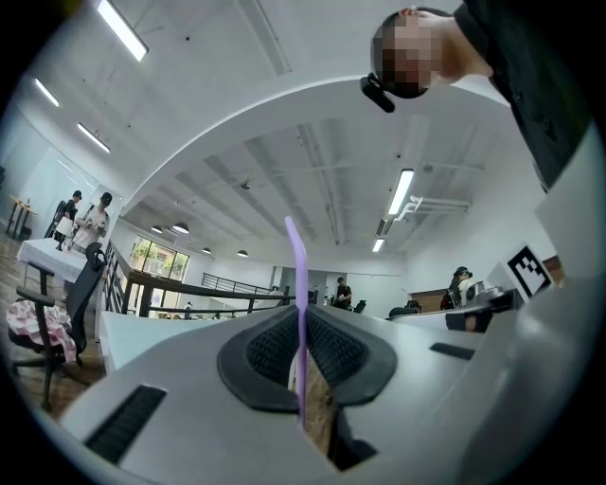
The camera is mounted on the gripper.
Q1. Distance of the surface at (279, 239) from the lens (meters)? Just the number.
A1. 7.08

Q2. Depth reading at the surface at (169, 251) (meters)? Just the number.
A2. 5.63

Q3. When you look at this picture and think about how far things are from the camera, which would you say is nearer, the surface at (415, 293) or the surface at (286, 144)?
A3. surface at (286, 144)

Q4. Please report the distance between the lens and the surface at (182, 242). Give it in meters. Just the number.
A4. 5.41

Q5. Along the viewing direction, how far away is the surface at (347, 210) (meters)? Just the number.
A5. 3.98

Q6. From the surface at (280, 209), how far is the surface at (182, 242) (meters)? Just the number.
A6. 4.93

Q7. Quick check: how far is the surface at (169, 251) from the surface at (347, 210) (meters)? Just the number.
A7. 8.24

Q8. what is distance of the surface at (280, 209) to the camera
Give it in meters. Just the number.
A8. 4.77

